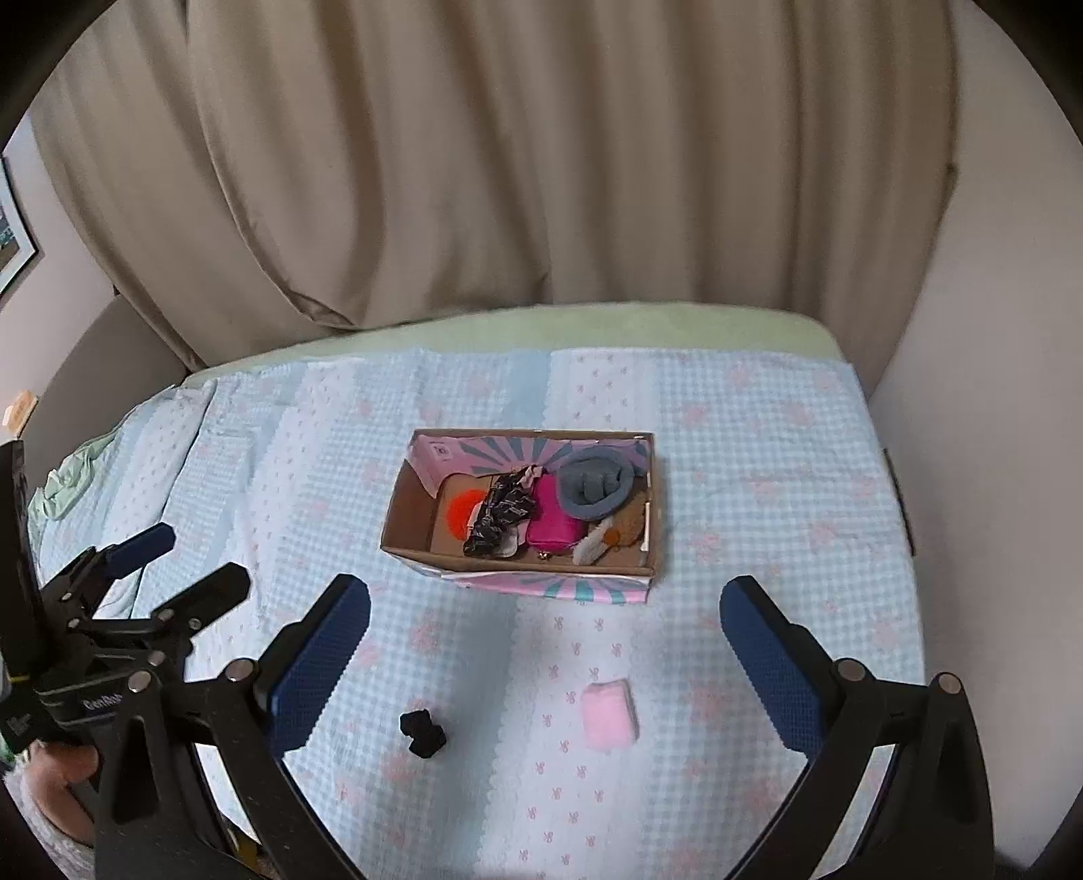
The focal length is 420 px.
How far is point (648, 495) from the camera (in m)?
0.484
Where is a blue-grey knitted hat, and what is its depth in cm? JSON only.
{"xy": [600, 485], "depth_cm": 46.2}
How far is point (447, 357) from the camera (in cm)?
76.0
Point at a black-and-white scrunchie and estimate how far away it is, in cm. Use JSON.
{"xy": [505, 512], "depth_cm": 48.7}
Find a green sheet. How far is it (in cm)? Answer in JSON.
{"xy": [610, 325], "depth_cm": 73.9}
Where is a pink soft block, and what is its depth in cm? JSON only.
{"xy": [611, 715], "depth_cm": 38.2}
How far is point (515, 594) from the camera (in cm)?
51.2
